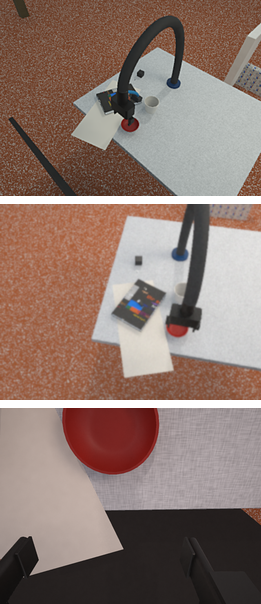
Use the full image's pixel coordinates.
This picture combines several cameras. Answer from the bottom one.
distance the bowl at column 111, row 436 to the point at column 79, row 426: 3.7 cm
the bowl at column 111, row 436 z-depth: 20.1 cm
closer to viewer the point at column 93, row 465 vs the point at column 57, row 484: The point at column 93, row 465
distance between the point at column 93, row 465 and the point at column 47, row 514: 11.4 cm
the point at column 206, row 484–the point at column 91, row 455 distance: 15.6 cm
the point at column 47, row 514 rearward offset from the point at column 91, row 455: 5.3 cm
